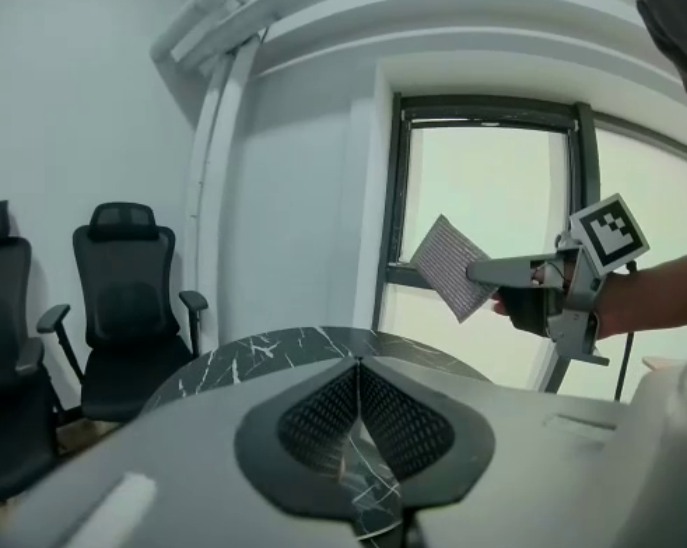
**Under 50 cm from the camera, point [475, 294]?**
Yep.

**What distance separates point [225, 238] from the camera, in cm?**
111.4 cm.

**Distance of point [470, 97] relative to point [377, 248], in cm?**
87.3 cm.

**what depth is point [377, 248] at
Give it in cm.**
92.1 cm.

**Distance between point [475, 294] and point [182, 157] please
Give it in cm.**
150.9 cm.

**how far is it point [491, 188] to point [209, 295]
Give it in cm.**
139.7 cm.

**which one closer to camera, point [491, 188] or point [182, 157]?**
Point [491, 188].

